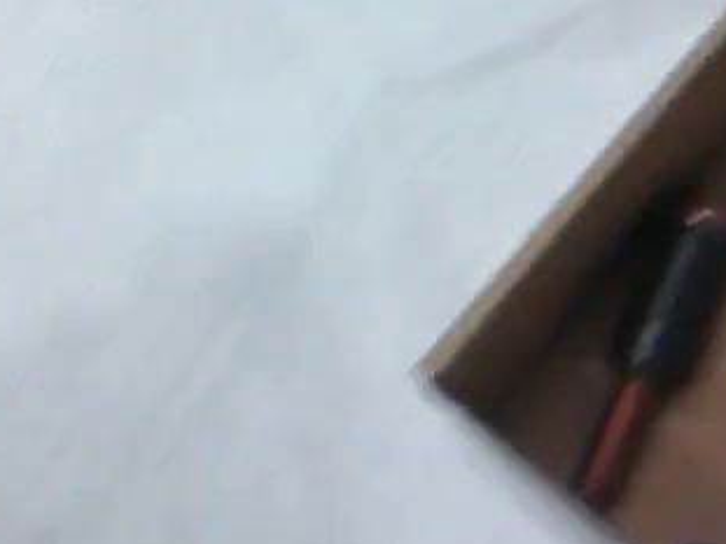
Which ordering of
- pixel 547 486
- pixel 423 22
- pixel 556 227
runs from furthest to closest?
pixel 423 22 > pixel 547 486 > pixel 556 227

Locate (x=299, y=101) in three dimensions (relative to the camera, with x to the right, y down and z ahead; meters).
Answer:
(-0.015, -0.041, 0.276)

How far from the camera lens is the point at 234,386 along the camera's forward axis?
25.9 centimetres

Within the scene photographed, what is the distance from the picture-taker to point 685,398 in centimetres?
23.4

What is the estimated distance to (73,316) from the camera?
0.899 ft

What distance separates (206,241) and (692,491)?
0.405ft

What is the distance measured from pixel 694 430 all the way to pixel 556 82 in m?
0.086

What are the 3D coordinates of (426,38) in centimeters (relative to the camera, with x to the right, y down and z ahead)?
(1.5, -5.6, 27.3)

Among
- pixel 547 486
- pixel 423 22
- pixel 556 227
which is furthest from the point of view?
pixel 423 22

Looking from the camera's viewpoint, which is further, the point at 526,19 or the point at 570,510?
the point at 526,19

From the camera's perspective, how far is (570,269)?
225mm

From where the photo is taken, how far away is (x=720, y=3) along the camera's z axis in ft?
0.848

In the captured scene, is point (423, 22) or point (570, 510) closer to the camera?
point (570, 510)

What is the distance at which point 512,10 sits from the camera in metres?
0.269

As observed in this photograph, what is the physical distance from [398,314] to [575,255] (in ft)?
0.160

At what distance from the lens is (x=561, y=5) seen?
267mm

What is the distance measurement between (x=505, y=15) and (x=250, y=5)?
63 mm

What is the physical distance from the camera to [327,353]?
0.256 m

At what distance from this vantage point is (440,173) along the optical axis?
0.859 ft

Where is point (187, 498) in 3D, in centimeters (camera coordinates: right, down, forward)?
(-3.7, 4.9, 25.4)

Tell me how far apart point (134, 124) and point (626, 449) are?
0.463 ft

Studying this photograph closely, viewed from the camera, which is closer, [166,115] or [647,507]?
[647,507]

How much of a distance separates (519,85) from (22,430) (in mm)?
137
